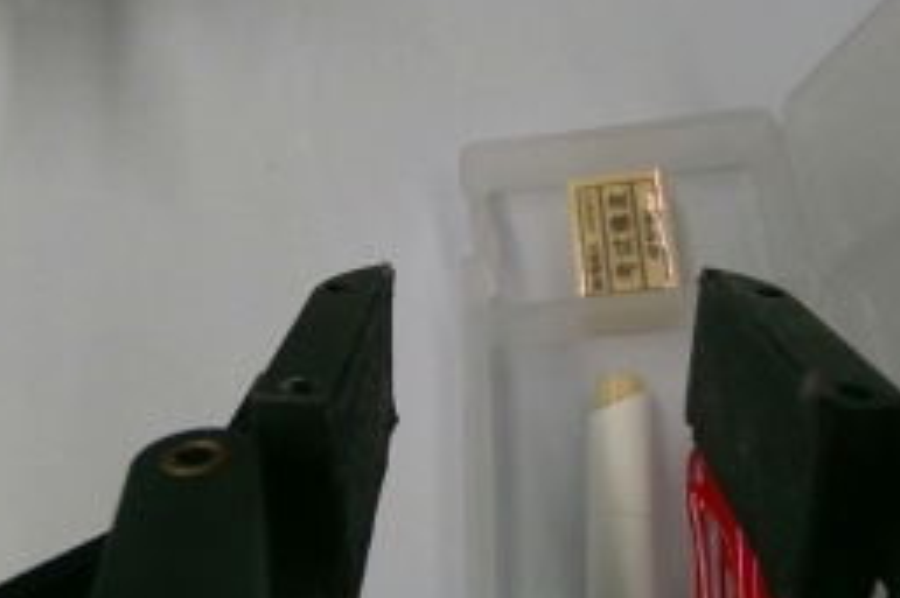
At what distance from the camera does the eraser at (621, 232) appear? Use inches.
6.6 in.

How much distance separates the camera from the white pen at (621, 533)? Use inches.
5.6 in.

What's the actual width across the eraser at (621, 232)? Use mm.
20 mm.

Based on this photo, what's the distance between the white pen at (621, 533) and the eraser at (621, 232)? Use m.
0.063 m.

